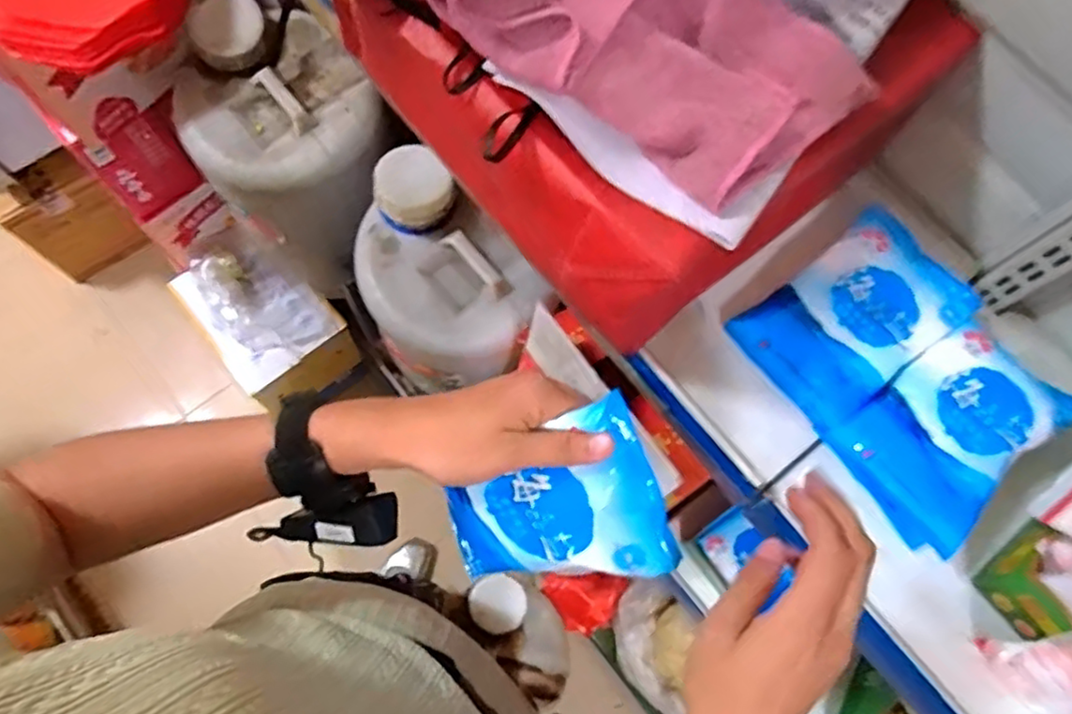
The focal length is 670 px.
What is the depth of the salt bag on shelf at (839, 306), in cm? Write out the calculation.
Edge pixels: (796, 408), (944, 264)
Physical span ≈ 16.4 cm
Span in pixels = √((944 - 796)² + (408 - 264)²) = 206 px
Depth = focal length × physical span / span in pixels = 670 × 16.4 / 206 = 53.3 cm
